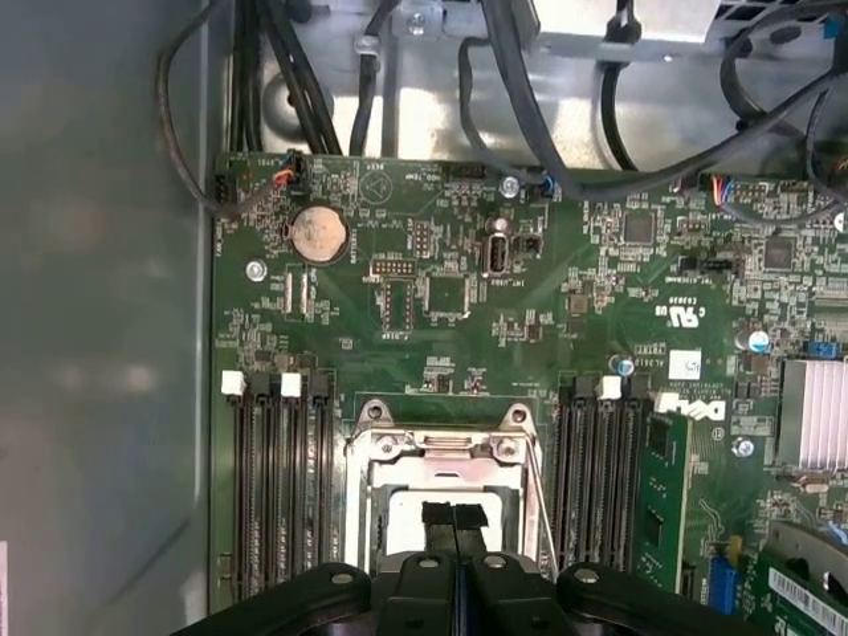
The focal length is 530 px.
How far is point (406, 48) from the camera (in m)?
0.212
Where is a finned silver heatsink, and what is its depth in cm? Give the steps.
Location: (814, 416)
Endpoints: (812, 361), (812, 469)
Apparent span = 469 - 361 = 108 px
Actual span ≈ 4.3 cm
Depth = focal length × actual span / apparent span = 530 × 4.3 / 108 = 21.1 cm
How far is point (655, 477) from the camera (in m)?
0.195
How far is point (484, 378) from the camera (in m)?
0.207
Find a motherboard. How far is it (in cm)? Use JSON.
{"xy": [599, 374], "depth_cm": 20.9}
